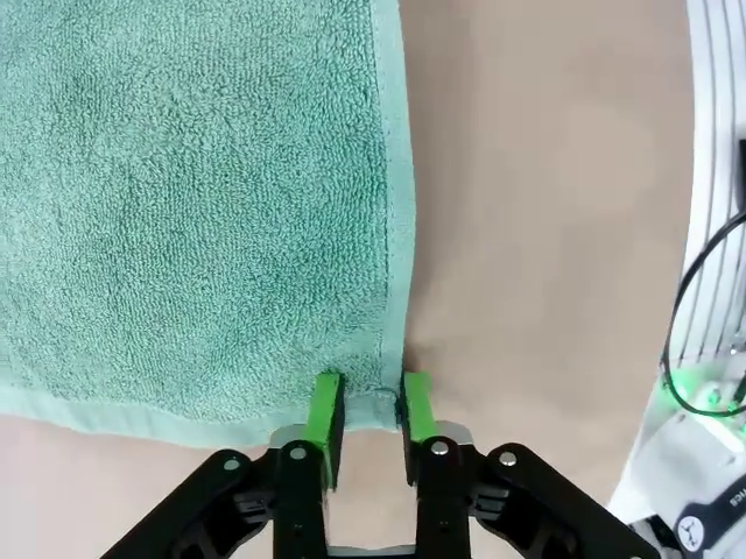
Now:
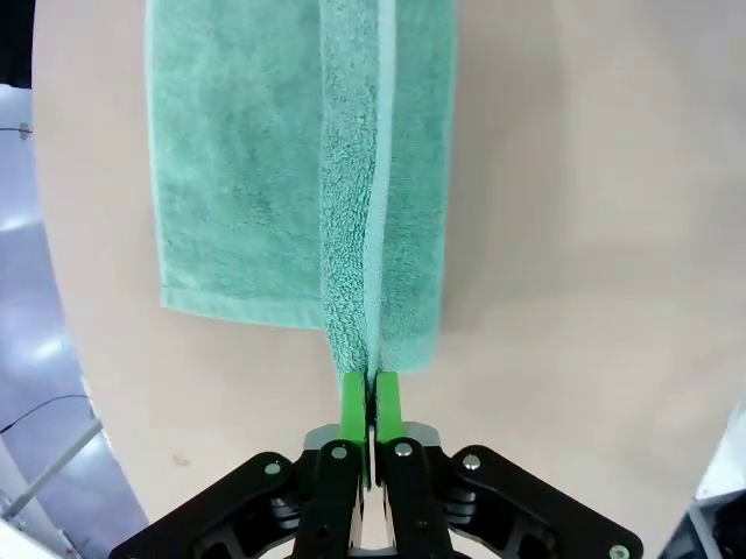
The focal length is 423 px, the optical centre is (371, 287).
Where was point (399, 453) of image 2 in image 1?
on the gripper
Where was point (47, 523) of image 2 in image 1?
out of view
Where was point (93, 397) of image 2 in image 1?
out of view
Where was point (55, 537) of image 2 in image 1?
out of view
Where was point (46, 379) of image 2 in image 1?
out of view
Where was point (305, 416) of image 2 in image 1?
[35, 499]
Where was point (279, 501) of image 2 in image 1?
on the gripper
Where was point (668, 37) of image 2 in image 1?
out of view
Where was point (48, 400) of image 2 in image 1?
out of view
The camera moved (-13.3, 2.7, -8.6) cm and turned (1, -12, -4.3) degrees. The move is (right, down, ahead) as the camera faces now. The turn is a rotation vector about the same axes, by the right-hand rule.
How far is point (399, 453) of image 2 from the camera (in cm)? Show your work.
In image 1: it moves with the camera, so can't triangulate
Depth ≈ 10.5 cm
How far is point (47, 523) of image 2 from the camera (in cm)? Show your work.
In image 1: out of view, so can't triangulate
Depth ≈ 237.3 cm
